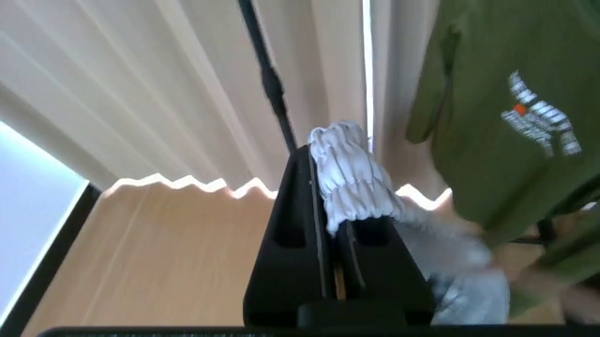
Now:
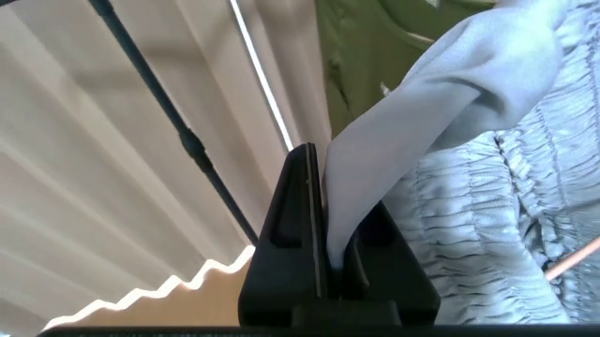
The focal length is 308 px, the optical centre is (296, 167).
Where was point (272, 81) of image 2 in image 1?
[379, 27]
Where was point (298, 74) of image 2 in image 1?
[413, 25]
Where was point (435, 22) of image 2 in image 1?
out of view
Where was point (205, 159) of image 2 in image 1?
[282, 105]
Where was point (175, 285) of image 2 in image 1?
[222, 186]
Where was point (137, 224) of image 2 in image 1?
[201, 127]
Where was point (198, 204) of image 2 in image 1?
[260, 128]
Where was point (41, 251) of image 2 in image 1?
[118, 124]
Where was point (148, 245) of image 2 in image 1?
[207, 149]
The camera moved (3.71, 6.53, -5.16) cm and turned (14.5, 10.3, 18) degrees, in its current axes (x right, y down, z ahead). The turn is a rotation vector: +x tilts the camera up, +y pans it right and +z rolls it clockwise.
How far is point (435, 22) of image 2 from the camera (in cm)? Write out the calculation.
Same point in image 1: out of view, so can't triangulate
Depth ~ 40.8 cm
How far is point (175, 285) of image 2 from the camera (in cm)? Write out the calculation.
Same point in image 1: (222, 186)
Lens distortion: small
With the camera's turn undone = (222, 186) rotated by (-14.5, -10.3, -18) degrees = (178, 305)
Parallax in y = 305 - 285 = 20 px
Pixels from centre = 305 - 167 = 138 px
Depth = (focal length * move down - pixels from centre * move ahead) / parallax = (308 * 6.53 - 138 * (-5.16)) / 20 = (2011.24 - (-712.08)) / 20 = 2723.32 / 20 = 136.2 cm
